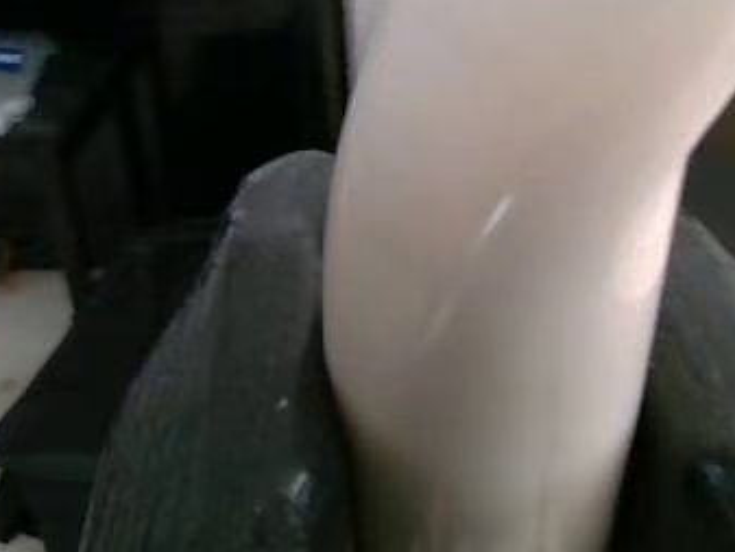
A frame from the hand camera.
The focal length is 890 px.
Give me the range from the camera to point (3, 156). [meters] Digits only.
1.002
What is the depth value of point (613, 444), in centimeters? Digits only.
6.4
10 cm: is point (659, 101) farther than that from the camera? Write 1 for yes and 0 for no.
0
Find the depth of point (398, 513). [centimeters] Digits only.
6.5
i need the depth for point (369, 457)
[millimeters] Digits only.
64
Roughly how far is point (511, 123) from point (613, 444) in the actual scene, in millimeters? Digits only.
27
